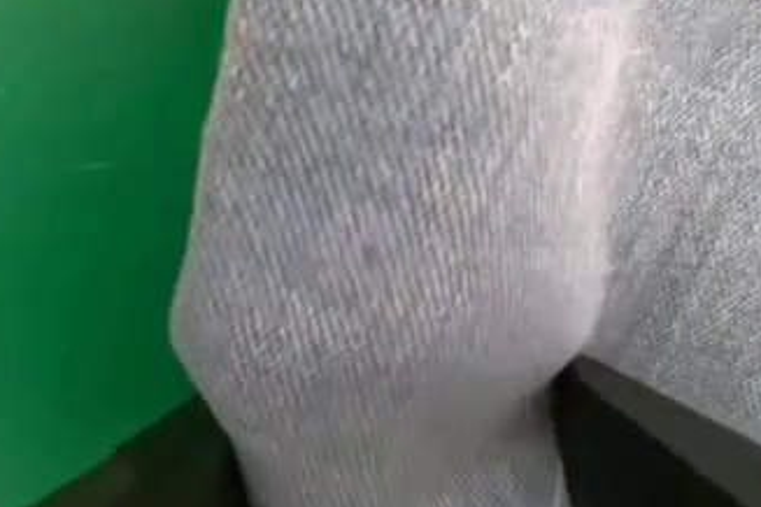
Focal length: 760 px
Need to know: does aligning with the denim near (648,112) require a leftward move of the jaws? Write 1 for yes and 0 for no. 0
